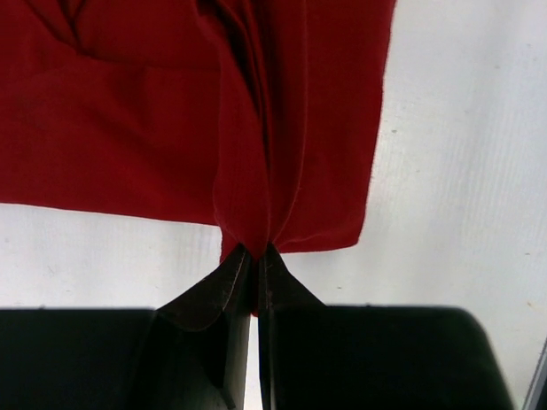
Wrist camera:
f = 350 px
What is the true 3D distance from the spot at pixel 155,164 to the spot at pixel 157,229 (cm)? Format: JSON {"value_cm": 5.3}
How far are the spot at pixel 160,15 and the spot at pixel 97,267 from each other (cm)? Format: JSON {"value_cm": 19.3}
From the viewpoint of this shot, is the spot at pixel 26,58 under 10 cm away? Format: JSON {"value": false}
I want to know how far the spot at pixel 155,164 is from the camera. Report lengths in cm. Format: JSON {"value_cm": 24.5}
Depth of the spot at pixel 148,234 from the viewer (cm)? Format: JSON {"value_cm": 26.8}
